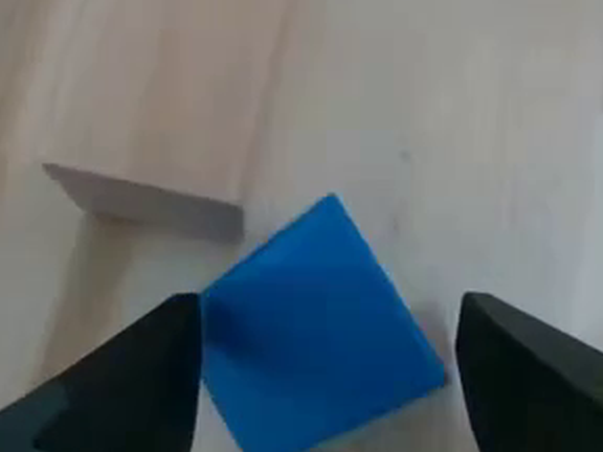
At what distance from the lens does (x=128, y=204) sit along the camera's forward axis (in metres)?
0.107

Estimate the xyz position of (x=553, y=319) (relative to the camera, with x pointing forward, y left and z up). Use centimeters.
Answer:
(12.4, -4.5, -1.7)

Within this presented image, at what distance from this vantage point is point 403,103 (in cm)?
13.0

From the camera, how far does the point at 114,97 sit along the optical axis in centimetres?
9.4

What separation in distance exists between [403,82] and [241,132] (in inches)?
1.84

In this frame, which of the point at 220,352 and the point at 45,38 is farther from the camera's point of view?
the point at 45,38

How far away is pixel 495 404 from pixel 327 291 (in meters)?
0.027

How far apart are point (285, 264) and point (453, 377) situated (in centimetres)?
4.2

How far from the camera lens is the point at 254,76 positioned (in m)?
0.098

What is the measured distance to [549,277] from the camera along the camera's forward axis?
0.126m

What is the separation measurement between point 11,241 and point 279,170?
4.9cm

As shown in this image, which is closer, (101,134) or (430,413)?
(101,134)

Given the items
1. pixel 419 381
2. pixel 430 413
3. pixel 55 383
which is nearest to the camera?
pixel 55 383

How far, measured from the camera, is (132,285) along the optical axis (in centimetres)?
11.8

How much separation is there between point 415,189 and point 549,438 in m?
0.056

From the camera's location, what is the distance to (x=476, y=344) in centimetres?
10.0

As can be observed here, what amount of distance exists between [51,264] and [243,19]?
0.178ft

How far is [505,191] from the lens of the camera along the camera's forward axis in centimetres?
12.8

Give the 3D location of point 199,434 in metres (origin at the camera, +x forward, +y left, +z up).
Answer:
(0.114, 0.017, -0.035)

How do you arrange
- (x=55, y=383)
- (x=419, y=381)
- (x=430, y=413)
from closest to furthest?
(x=55, y=383) → (x=419, y=381) → (x=430, y=413)

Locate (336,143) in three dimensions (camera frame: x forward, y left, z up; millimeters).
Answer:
(127, -6, 15)

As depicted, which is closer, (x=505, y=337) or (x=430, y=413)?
(x=505, y=337)

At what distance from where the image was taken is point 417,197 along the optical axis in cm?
12.7
